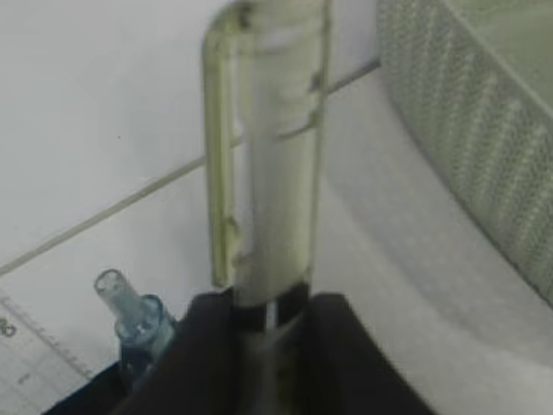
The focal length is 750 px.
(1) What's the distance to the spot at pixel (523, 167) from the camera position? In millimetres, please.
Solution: It's about 242mm away.
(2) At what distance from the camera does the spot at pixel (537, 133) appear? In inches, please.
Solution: About 8.9in.
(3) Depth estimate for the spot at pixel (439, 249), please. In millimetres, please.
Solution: 299mm from the camera.
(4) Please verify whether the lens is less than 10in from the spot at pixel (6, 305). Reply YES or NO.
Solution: YES
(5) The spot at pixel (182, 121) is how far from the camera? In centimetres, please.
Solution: Maybe 32.9cm.
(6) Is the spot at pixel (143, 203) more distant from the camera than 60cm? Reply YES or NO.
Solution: NO
